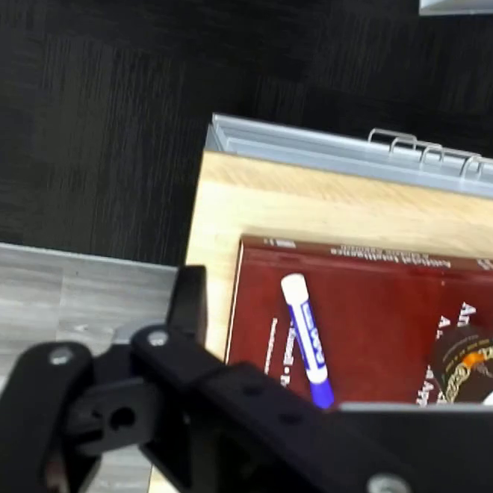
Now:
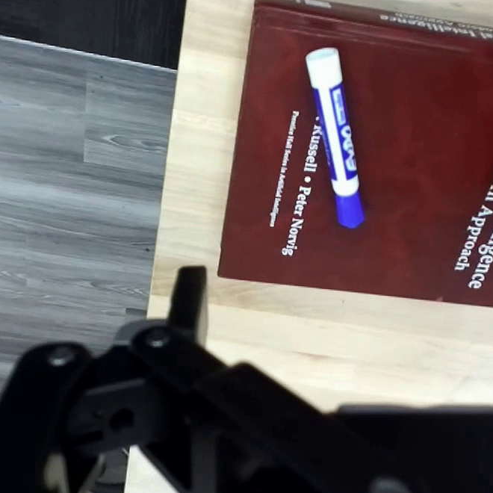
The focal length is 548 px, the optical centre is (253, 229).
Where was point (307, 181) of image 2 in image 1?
[286, 371]
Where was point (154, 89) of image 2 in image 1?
[126, 281]
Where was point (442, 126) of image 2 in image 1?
[385, 324]
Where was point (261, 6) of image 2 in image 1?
[246, 248]
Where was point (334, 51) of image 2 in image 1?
[300, 276]
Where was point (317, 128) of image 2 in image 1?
[292, 331]
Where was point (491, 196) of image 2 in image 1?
[429, 374]
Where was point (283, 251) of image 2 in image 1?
hidden
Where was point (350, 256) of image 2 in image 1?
hidden
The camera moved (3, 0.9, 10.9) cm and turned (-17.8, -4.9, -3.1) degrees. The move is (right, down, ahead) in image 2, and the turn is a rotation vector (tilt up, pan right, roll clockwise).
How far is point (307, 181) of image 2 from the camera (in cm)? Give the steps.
In image 1: (286, 371)
Lens distortion: small
Without the rotation = (286, 371) rotated by (17.8, 4.9, 3.1) degrees = (329, 201)
Disparity in x = 329 - 307 = 22 px
Pixels from centre = 329 - 253 = 76 px
Depth = (focal length * move right - pixels from centre * move ahead) / disparity = (548 * 3 - 76 * 10.9) / 22 = (1644 - 828.4) / 22 = 815.6 / 22 = 37.1 cm
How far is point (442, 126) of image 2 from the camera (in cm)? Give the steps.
In image 1: (385, 324)
Lens distortion: small
Without the rotation = (385, 324) rotated by (17.8, 4.9, 3.1) degrees = (434, 161)
Disparity in y = 161 - 126 = 35 px
Pixels from centre = 161 - 229 = -68 px
Depth = (focal length * move down - pixels from centre * move ahead) / disparity = (548 * 0.9 - (-68) * 10.9) / 35 = (493.2 - (-741.2)) / 35 = 1234.4 / 35 = 35.3 cm
